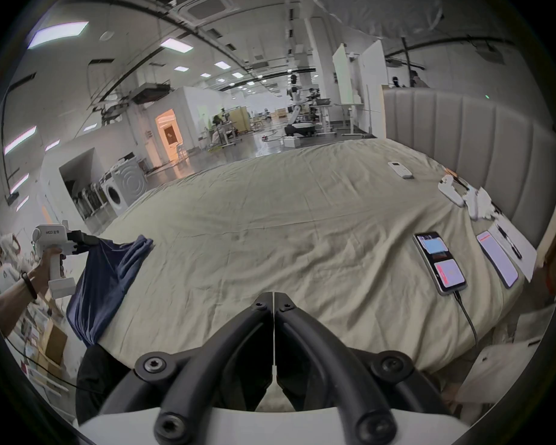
[request] the depth at the spot at pixel (210,200), in m? Roughly is fine. Tell me briefly.
[reply] Maybe 0.64 m.
[request] Hey, which is nearer the camera, the spot at pixel (328,280) or the spot at pixel (258,193)? Tell me briefly.
[reply] That would be the spot at pixel (328,280).
[request] The spot at pixel (303,145) — depth, in m? Roughly is fine. Tell me briefly.
[reply] Around 3.10 m.
[request] What depth would a depth sensor at the camera report for the spot at pixel (231,299), in m? Roughly is fine. Tell me briefly.
[reply] I'd say 0.28 m.
[request] The spot at pixel (411,222) is how far from the camera, in m? Roughly is fine. Tell me briefly.
[reply] About 0.32 m.
[request] From this vantage point, how far off is the spot at pixel (132,185), in m? Roughly is fine. Tell me briefly.
[reply] I'd estimate 2.02 m.
[request] Please determine how far apart the spot at pixel (231,299) and the spot at pixel (328,280) are. (in m) Roughly is fine. Tell me briefly.
[reply] About 0.17 m apart.
